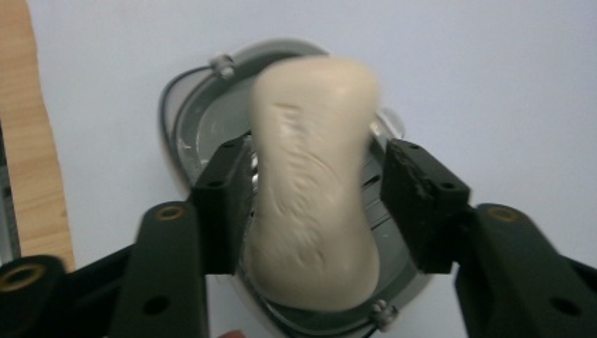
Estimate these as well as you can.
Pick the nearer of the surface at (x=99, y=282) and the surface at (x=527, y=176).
surface at (x=99, y=282)

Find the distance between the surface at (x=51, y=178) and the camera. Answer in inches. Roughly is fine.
7

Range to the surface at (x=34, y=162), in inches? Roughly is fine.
7

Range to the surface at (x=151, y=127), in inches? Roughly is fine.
7

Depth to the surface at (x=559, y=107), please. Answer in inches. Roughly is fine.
7

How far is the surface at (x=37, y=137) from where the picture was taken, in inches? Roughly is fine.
7

